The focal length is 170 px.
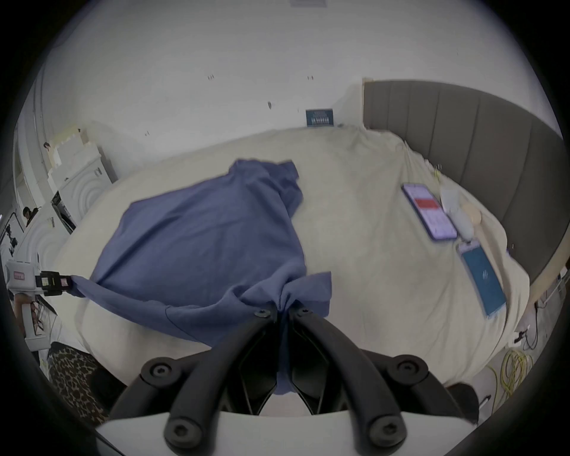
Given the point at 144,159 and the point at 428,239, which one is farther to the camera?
the point at 144,159

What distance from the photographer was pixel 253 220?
0.31 metres

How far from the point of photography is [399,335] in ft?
0.49

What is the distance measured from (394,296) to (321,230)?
0.16m

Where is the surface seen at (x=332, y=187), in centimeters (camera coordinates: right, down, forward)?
(10.7, -9.3, 36.4)

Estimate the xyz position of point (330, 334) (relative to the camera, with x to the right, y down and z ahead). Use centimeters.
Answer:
(2.0, 4.7, 6.4)

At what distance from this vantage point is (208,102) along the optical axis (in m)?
0.82

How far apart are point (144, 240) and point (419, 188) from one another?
658mm

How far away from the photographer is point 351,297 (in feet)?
0.65

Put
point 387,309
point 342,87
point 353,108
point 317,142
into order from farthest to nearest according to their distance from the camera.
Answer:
1. point 353,108
2. point 342,87
3. point 317,142
4. point 387,309

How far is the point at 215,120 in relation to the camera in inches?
35.90

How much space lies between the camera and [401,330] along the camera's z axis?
0.15m

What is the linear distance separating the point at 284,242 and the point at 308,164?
11.61 inches

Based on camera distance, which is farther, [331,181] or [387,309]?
[331,181]

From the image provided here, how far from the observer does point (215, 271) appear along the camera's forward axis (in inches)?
9.62

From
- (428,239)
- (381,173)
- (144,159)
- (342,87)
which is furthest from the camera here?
(144,159)

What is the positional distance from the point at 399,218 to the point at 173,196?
578 millimetres

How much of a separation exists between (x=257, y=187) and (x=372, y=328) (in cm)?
32.4

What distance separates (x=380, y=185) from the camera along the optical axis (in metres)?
0.34

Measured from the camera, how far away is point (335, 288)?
0.21 m

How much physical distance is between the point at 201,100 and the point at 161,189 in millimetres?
755

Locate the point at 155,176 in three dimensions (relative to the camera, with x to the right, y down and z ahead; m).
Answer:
(-0.684, -0.275, 0.687)

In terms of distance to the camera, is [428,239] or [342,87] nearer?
[428,239]
